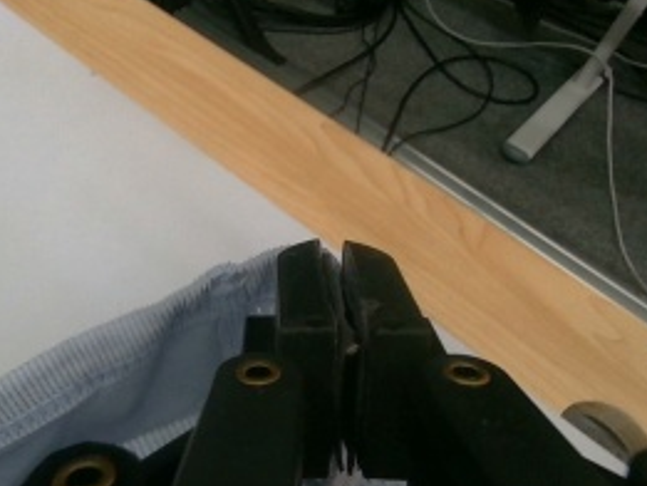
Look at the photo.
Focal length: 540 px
Prompt: How far does the camera sit from the surface at column 80, row 172?
Response: 28.4 cm

Prompt: is the surface at column 506, row 68 further away than 79 cm from cam
Response: yes

Prompt: How far is the surface at column 556, row 385 from where the picture was taken?
Response: 28.5 cm

Prompt: whether the surface at column 583, row 75 is farther from the viewer than the surface at column 140, row 80
Response: yes

